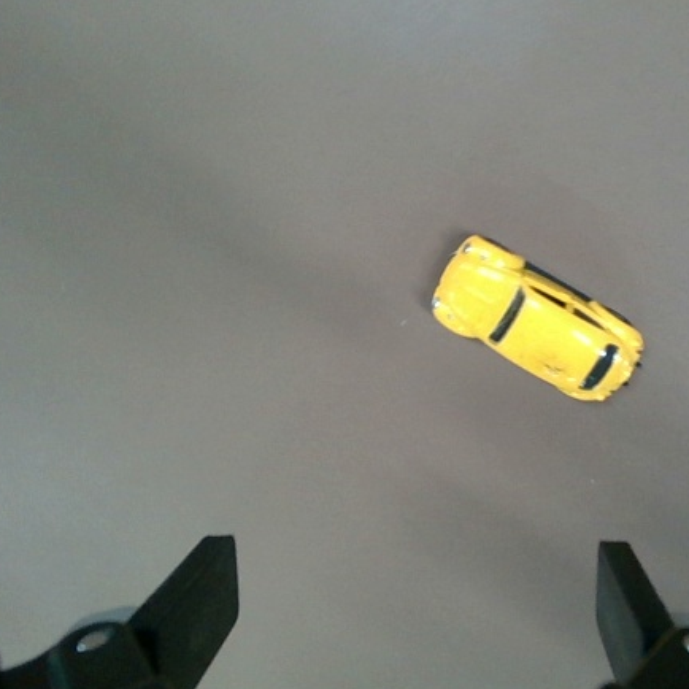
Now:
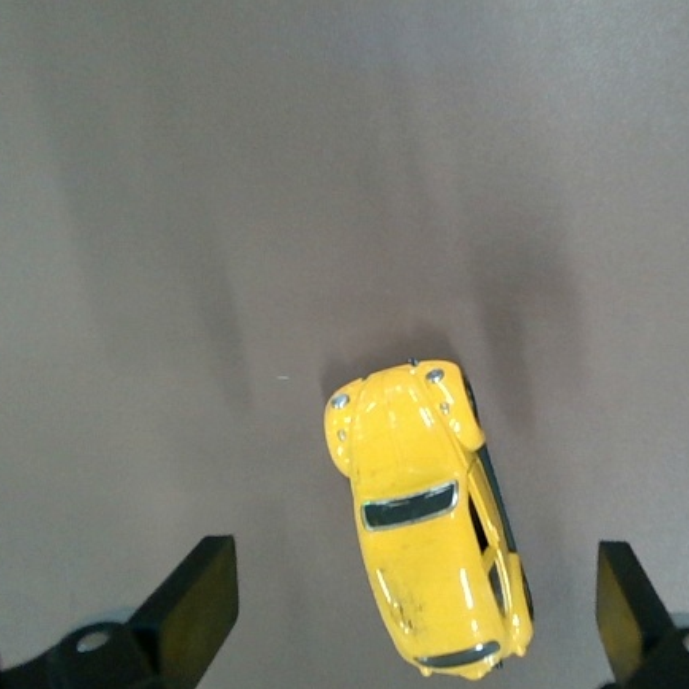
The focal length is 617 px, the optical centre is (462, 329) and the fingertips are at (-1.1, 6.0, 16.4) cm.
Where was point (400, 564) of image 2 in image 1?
[527, 343]
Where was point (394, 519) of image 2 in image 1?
[506, 328]
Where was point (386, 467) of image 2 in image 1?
[481, 310]
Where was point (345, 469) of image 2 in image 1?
[465, 331]
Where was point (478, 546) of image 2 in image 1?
[559, 307]
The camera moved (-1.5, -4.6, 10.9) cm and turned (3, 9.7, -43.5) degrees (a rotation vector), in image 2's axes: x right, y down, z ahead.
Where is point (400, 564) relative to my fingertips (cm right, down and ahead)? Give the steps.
Same point in image 1: (527, 343)
Lens distortion: small
Corrected for the turn = (527, 343) rotated by (-3, -9.7, 43.5) degrees = (393, 376)
Parallax in y = 376 − 564 = -188 px
Pixels from centre = 376 − 329 = 47 px
Depth = (focal length × move down − pixels from centre × move ahead) / parallax = (617 × (-4.6) − 47 × 10.9) / (-188) = (-2838.2 − 512.3) / (-188) = -3350.5 / (-188) = 17.8 cm
Right of the camera = (x − centre x) × depth / focal length = (400 − 462) × 17.8 / 617 = -1.8 cm
Down from the camera = (y − centre y) × depth / focal length = (564 − 329) × 17.8 / 617 = 6.8 cm
Offset = (right, down, depth) − fingertips = (-1.8, 6.8, 17.8) − (-1.1, 6.0, 16.4) = (-0.7, 0.8, 1.4) cm
Would closing now pinch that exact spot? maybe
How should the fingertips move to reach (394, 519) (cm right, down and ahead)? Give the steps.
Same point in image 1: (506, 328)
Lens distortion: small
Corrected for the turn = (506, 328) rotated by (-3, -9.7, 43.5) degrees = (388, 350)
Parallax in y = 350 − 519 = -169 px
Pixels from centre = 350 − 329 = 21 px
Depth = (focal length × move down − pixels from centre × move ahead) / parallax = (617 × (-4.6) − 21 × 10.9) / (-169) = (-2838.2 − 228.9) / (-169) = -3067.1 / (-169) = 18.1 cm
Right of the camera = (x − centre x) × depth / focal length = (394 − 462) × 18.1 / 617 = -2.0 cm
Down from the camera = (y − centre y) × depth / focal length = (519 − 329) × 18.1 / 617 = 5.6 cm
Offset = (right, down, depth) − fingertips = (-2.0, 5.6, 18.1) − (-1.1, 6.0, 16.4) = (-0.9, -0.4, 1.7) cm
Would closing now pinch that exact spot? no
